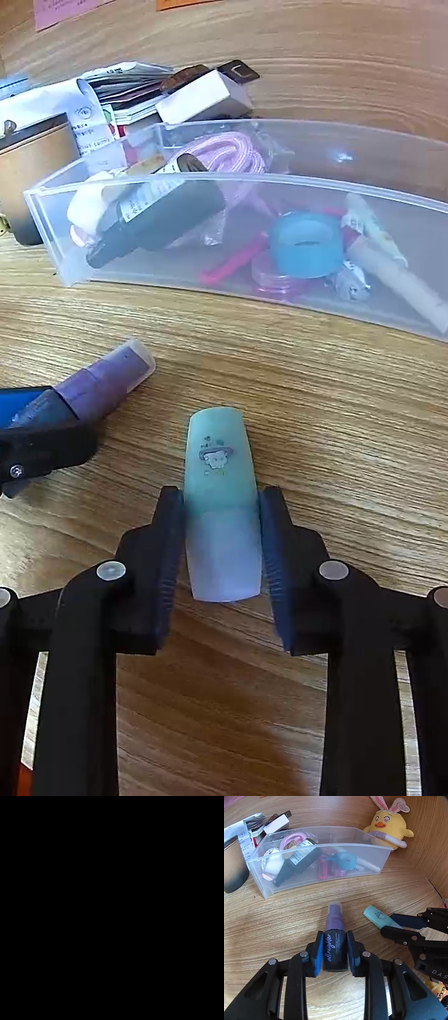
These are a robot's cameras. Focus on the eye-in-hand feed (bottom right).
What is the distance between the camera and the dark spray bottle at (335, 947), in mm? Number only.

100

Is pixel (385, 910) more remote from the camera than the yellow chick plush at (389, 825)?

No.

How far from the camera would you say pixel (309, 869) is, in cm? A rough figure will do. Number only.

15

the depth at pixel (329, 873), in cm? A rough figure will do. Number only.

18

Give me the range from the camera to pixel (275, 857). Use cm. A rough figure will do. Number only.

11

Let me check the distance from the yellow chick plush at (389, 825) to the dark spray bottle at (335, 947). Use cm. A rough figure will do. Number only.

39

